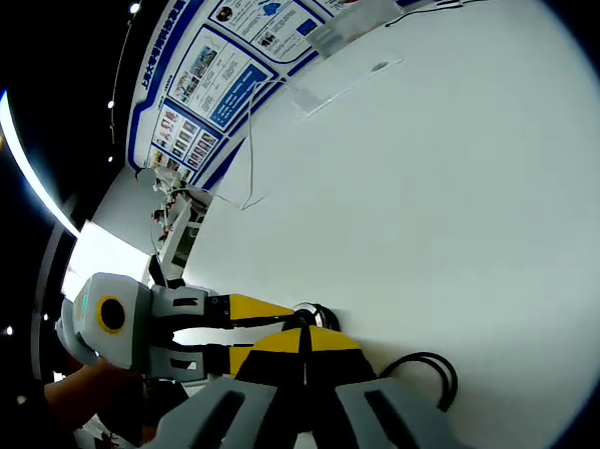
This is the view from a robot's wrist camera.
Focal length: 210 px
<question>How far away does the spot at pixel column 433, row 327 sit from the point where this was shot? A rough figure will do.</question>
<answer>3 in</answer>
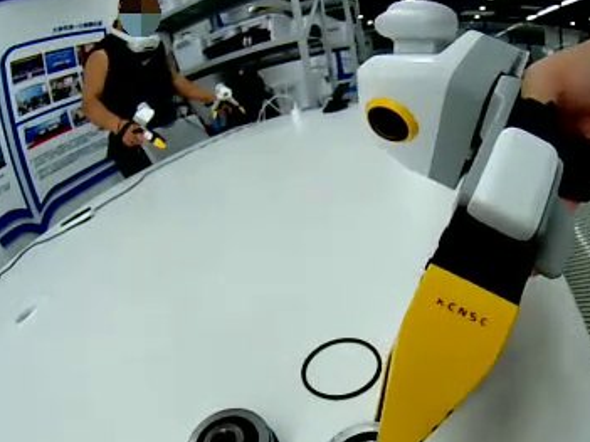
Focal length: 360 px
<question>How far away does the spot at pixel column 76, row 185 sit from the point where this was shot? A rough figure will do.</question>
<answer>80 in</answer>
